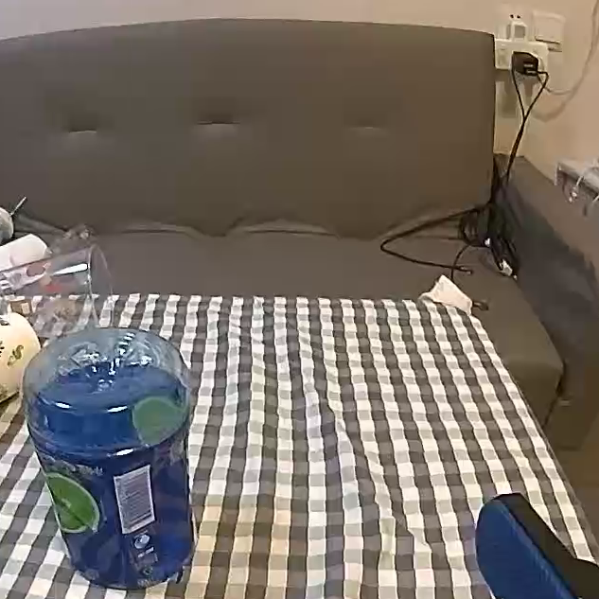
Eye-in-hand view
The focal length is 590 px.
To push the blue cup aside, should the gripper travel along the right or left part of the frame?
left
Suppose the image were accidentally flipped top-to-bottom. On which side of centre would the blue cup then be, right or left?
left
